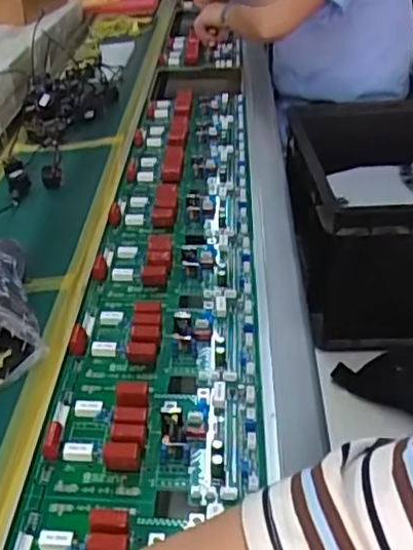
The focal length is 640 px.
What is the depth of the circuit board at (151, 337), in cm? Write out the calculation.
Edges: (69, 341), (224, 341)
Real size ≈ 14.7 cm
Size in pixels = 224 − 69 = 155 px
Depth = focal length × real size ÷ size in pixels = 640 × 14.7 ÷ 155 = 60.7 cm
